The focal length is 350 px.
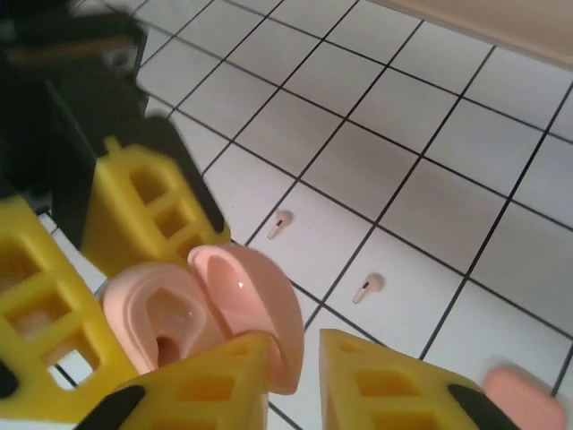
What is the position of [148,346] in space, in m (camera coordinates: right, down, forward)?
(-0.031, 0.029, 0.079)

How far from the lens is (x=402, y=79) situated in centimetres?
44.4

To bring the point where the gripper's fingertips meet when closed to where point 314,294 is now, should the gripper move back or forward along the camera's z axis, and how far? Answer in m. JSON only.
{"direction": "forward", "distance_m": 0.254}

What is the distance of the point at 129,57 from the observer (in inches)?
4.25

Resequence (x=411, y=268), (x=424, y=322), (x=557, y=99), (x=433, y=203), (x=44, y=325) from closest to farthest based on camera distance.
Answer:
1. (x=44, y=325)
2. (x=424, y=322)
3. (x=411, y=268)
4. (x=433, y=203)
5. (x=557, y=99)

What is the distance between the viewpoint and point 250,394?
0.202 ft

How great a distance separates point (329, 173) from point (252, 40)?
0.25 m

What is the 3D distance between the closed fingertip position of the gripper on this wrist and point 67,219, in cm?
8.1

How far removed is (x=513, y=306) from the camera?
0.32 metres

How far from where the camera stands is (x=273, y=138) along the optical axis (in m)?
0.43

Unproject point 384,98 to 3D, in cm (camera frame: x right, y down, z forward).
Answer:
(12.2, -14.9, 43.6)

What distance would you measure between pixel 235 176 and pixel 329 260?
0.486 feet

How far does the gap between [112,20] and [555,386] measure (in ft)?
1.28

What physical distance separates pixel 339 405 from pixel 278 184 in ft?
1.15

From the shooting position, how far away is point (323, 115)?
1.427 feet

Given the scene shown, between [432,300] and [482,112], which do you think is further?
[482,112]

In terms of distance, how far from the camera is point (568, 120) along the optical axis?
39.4 cm

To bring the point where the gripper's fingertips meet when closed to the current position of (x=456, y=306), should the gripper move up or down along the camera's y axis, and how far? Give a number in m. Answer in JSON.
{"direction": "down", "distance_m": 0.048}

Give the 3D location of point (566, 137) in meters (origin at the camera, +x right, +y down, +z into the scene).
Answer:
(0.309, -0.090, 0.386)

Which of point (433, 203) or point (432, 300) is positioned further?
point (433, 203)

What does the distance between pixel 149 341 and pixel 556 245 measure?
393 millimetres

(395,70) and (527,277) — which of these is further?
(395,70)

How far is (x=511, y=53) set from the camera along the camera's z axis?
1.450 ft

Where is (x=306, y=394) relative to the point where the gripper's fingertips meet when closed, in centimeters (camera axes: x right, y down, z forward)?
(1.6, 12.1, 21.8)

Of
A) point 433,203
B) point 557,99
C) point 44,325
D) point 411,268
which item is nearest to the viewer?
point 44,325

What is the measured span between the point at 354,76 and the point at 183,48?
25.3cm

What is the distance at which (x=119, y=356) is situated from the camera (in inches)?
3.19
